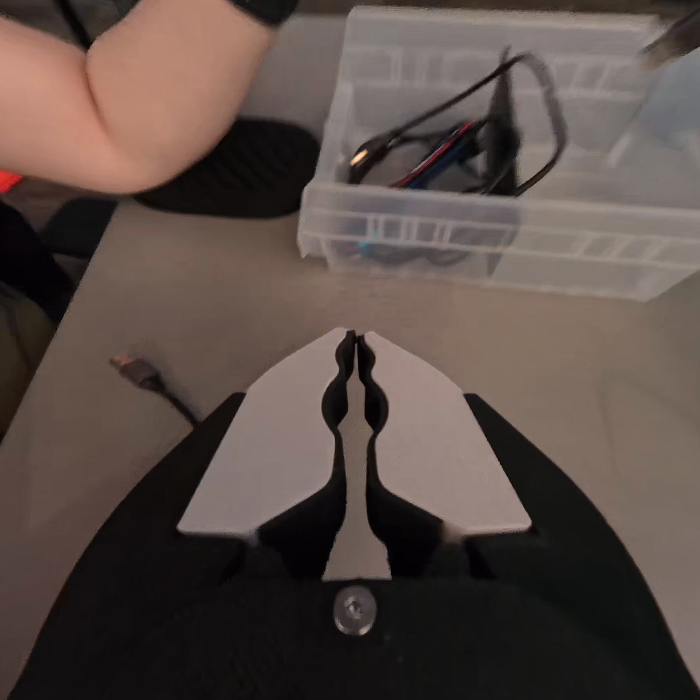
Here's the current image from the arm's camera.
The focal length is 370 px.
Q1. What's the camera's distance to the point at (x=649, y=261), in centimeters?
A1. It's about 25 cm away.

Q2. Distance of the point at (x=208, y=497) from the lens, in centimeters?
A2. Close to 7 cm.

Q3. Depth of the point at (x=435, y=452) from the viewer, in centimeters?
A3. 8 cm from the camera.

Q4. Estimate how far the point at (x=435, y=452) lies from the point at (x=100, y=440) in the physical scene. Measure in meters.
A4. Roughly 0.27 m in a straight line.

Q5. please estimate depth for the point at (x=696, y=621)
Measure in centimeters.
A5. I'd say 20 cm.

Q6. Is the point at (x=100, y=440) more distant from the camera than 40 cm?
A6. no

